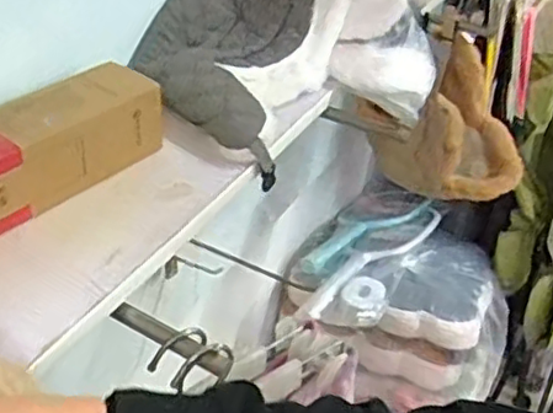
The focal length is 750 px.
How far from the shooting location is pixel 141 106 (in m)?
0.714

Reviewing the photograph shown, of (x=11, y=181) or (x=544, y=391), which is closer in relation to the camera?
(x=11, y=181)

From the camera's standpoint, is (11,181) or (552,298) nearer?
(11,181)

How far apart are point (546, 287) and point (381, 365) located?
0.441 meters

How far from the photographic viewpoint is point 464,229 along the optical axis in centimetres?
174.5

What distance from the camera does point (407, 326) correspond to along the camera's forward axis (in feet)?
5.059

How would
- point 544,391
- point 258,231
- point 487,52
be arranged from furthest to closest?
1. point 544,391
2. point 258,231
3. point 487,52

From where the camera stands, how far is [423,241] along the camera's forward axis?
1703 millimetres

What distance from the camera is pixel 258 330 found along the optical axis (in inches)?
59.45

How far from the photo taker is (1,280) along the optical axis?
0.598 m

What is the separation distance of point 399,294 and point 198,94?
2.900 feet

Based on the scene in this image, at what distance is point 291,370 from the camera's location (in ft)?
2.249

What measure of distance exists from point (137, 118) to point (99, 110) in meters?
0.047

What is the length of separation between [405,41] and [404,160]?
0.334 metres

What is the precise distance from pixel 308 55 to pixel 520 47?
0.740 metres

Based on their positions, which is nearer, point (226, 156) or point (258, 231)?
point (226, 156)

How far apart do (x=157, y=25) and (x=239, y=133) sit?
20.7 centimetres

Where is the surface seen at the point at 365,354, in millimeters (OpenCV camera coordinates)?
(180, 301, 1566)

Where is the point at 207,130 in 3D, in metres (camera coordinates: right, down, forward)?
(-0.071, -0.078, 0.770)

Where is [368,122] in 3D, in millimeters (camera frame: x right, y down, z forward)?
(111, -102, 899)

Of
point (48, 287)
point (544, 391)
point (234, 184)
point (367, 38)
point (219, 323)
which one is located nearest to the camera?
point (48, 287)

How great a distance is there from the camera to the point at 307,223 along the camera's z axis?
1892 millimetres

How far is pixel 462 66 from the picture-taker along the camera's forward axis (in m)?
1.174
